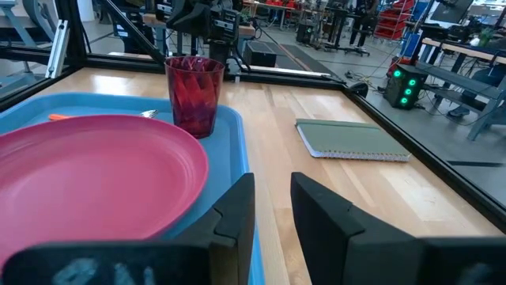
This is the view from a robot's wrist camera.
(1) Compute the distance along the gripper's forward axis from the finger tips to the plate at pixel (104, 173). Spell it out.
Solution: seven inches
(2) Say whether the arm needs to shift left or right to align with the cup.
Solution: left
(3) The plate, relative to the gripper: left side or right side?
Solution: left
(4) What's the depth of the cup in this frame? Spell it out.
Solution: fifteen inches
